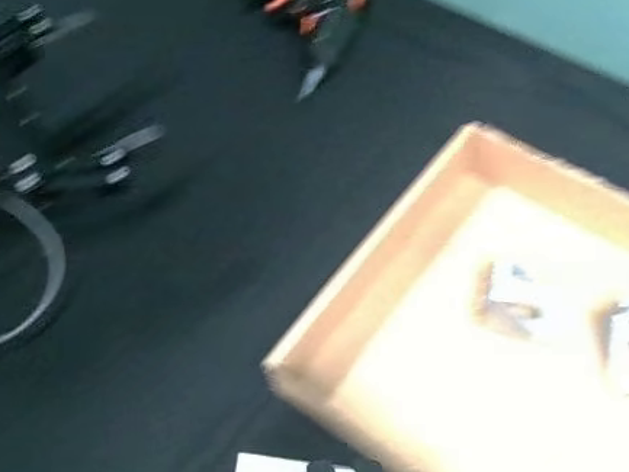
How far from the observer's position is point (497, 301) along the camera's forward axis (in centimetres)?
32.8

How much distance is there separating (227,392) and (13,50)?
21.3cm

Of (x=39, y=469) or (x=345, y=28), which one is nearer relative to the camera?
(x=39, y=469)

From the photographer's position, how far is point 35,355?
0.330 m

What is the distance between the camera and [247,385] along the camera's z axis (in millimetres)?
316

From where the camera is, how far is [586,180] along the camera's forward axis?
0.338 metres

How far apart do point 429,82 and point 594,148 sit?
0.127 m

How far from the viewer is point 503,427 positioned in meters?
0.296

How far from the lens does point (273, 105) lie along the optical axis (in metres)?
0.438

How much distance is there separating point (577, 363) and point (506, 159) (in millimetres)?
131

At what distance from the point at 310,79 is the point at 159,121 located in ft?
0.384

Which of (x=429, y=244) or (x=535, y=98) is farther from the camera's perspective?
(x=535, y=98)

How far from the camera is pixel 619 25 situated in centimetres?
68.8

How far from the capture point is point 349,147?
0.412 m

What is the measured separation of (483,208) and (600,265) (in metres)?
0.078

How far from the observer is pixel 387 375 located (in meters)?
0.315

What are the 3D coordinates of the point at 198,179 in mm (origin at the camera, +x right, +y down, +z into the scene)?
(-81, -39, 401)

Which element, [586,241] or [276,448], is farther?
[586,241]

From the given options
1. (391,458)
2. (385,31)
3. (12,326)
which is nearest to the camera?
(391,458)

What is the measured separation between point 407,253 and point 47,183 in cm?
20.8

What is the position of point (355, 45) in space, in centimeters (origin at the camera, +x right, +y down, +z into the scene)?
(3.2, -15.1, 46.9)

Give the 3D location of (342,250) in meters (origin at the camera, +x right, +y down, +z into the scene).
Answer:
(0.017, 0.010, 0.364)

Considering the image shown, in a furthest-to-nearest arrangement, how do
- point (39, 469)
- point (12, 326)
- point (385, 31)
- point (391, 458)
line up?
point (385, 31) > point (12, 326) > point (39, 469) > point (391, 458)
